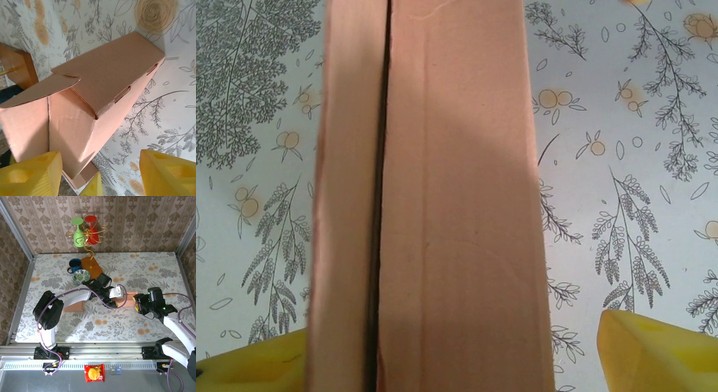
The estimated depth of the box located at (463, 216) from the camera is eight centimetres.
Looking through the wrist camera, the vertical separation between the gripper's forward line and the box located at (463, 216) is four centimetres up.
